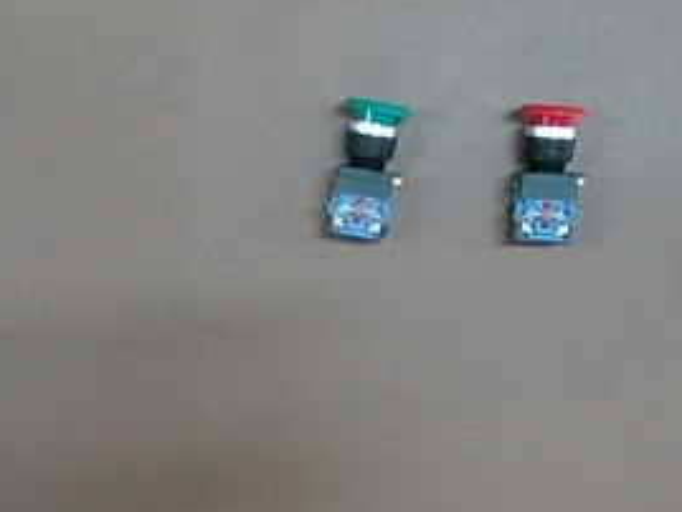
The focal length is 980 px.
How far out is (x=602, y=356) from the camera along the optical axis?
0.604 m

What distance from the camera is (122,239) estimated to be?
599 millimetres

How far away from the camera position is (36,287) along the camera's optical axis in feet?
1.975

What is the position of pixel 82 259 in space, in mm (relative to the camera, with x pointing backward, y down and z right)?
(-600, 3, -157)

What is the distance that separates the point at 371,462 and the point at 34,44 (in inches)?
12.65

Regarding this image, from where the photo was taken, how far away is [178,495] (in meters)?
0.611

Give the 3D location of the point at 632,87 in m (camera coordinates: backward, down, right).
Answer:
(-0.592, -0.097, 0.171)

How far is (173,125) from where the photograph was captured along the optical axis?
0.594 m

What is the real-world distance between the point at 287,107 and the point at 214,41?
0.056m

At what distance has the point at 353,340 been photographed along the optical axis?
0.604m

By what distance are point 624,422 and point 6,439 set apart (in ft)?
1.278

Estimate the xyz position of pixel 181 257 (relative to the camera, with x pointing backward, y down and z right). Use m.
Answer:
(-0.600, 0.002, -0.096)

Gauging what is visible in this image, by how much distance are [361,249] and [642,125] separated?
0.597 feet

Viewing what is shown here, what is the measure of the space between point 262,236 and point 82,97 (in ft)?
0.435

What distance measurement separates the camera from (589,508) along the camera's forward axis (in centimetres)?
61.2

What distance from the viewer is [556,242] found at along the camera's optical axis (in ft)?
1.893

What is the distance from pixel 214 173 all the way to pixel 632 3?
0.862 ft

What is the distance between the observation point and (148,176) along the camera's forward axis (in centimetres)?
59.7
